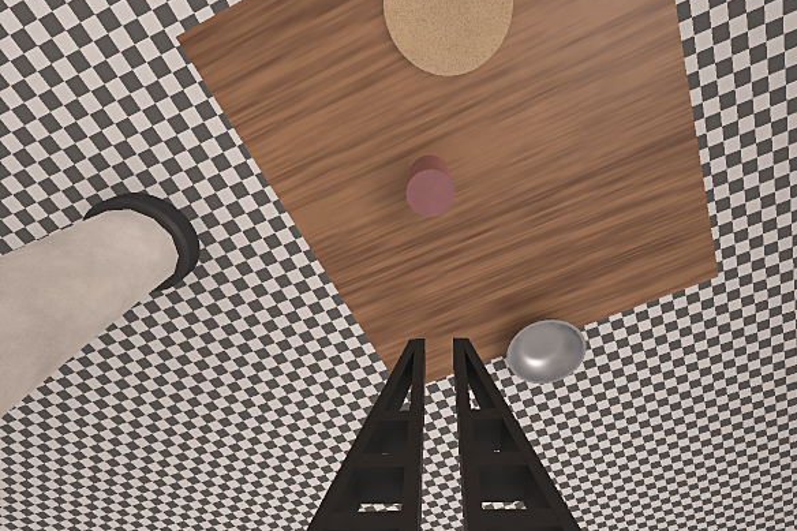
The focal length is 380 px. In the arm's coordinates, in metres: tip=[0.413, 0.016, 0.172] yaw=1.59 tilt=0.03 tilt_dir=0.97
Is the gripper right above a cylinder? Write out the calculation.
Cylinder: at (430, 186)
Spot straight below the gripper: (429, 190)
Gap right in the image ≈ 0.000 m
Gap up in the image ≈ 0.003 m
Image right, in the arm's axes = (cos(yaw), sin(yaw)) = (cos(1.59), sin(1.59)) = (-0.019, 1.000)
Image up, in the arm's axes = (-sin(yaw), cos(yaw)) = (-1.000, -0.019)
Move = gap right × image right + gap up × image up = 0.000 × (-0.019, 1.000) + 0.003 × (-1.000, -0.019) = (-0.003, 0.000) m
Target = tip + move = (0.413, 0.016) + (-0.003, 0.000) = (0.410, 0.016) m
Distance to move = √((-0.003)² + 0.000²) = 0.003 m
Lined up (within 0.02 m)? 0.003 < 0.02, so yes
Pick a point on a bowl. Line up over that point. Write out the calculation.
Bowl: at (546, 351)
Spot straight below the gripper: (429, 190)
Gap right in the image ≈ 0.122 m
Gap up in the image ≈ -0.196 m
Image right, in the arm's axes = (cos(yaw), sin(yaw)) = (cos(1.59), sin(1.59)) = (-0.019, 1.000)
Image up, in the arm's axes = (-sin(yaw), cos(yaw)) = (-1.000, -0.019)
Move = gap right × image right + gap up × image up = 0.122 × (-0.019, 1.000) + (-0.196) × (-1.000, -0.019) = (0.194, 0.126) m
Target = tip + move = (0.413, 0.016) + (0.194, 0.126) = (0.607, 0.142) m
Distance to move = √(0.194² + 0.126²) = 0.231 m
Lined up before moving (within 0.02 m)? 0.231 ≥ 0.02, so no
